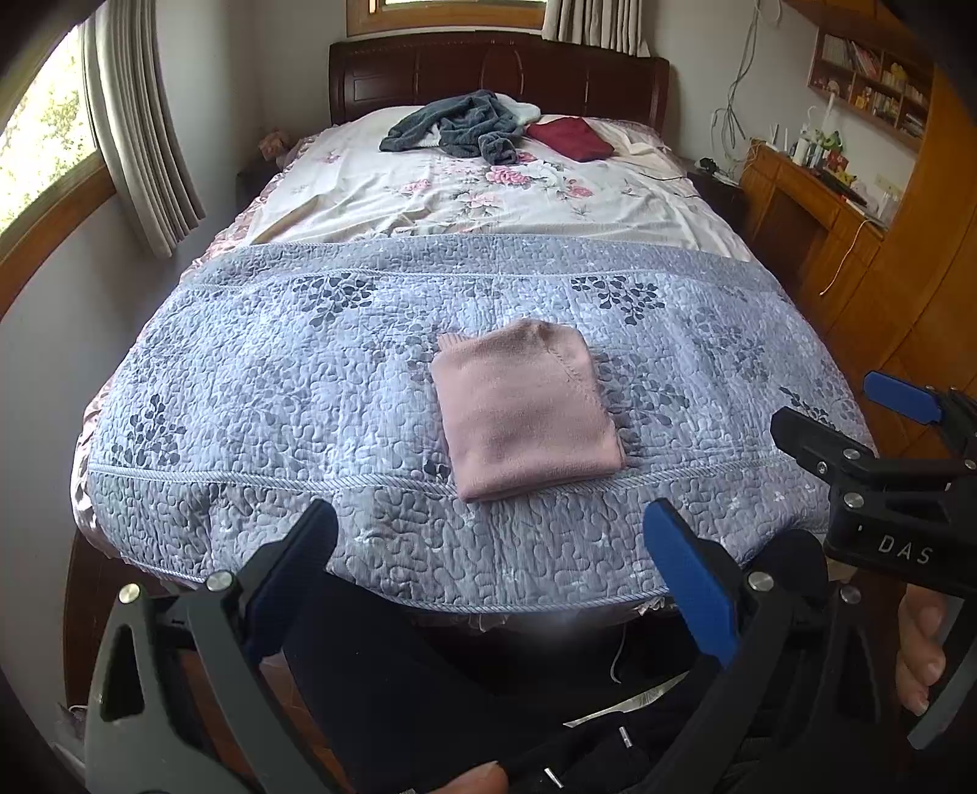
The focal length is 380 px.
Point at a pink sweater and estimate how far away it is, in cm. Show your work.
Location: (525, 409)
Endpoints: (443, 422), (599, 390)
Size in pixels = sqrt((599 - 443)**2 + (422 - 390)**2) = 159 px
Actual size ~ 21.9 cm
Distance from the camera = focal length * actual size / size in pixels = 380 * 21.9 / 159 = 52.3 cm
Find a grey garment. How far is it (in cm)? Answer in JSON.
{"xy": [464, 125], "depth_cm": 117.6}
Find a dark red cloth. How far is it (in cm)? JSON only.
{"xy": [571, 140], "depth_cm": 124.7}
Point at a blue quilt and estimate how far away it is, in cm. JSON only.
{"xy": [275, 378], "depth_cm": 54.2}
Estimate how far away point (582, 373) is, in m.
0.527
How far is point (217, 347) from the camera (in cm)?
57.4
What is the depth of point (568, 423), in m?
0.481
